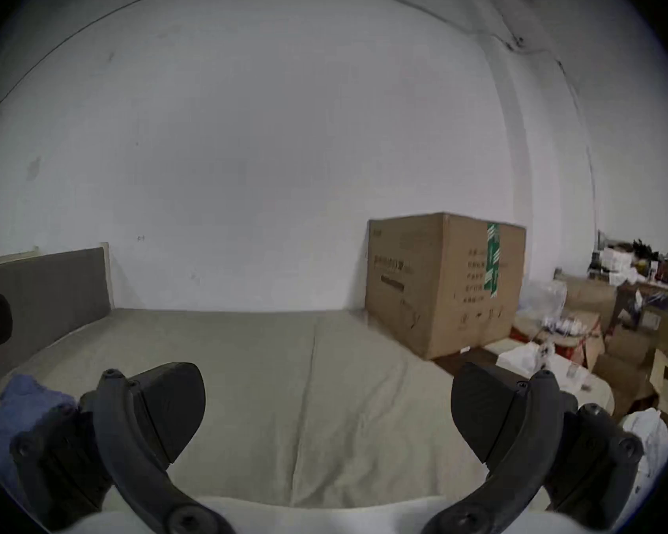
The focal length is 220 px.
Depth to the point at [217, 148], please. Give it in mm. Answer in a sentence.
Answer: In this image, the depth of the point at [217, 148] is roughly 937 mm.
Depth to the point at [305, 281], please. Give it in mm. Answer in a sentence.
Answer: In this image, the depth of the point at [305, 281] is roughly 1167 mm.
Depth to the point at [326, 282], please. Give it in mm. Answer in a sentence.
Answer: In this image, the depth of the point at [326, 282] is roughly 1196 mm.
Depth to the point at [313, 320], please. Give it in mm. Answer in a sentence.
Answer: In this image, the depth of the point at [313, 320] is roughly 1040 mm.
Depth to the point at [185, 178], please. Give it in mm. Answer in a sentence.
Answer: In this image, the depth of the point at [185, 178] is roughly 922 mm.
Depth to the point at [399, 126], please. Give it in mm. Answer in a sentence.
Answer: In this image, the depth of the point at [399, 126] is roughly 1138 mm.
